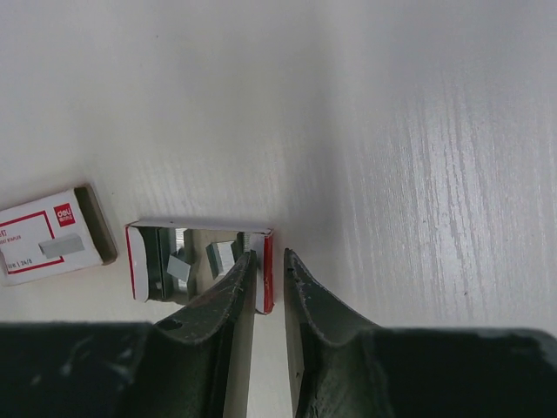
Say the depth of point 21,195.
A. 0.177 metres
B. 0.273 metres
A.
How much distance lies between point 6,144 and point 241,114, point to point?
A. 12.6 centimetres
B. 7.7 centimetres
A.
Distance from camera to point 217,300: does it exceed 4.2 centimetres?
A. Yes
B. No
A.
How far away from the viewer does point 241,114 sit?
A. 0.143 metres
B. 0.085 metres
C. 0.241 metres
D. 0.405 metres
A.
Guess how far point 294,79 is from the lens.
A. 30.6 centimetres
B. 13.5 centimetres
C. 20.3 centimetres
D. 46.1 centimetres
B.
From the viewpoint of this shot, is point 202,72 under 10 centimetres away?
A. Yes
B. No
B.
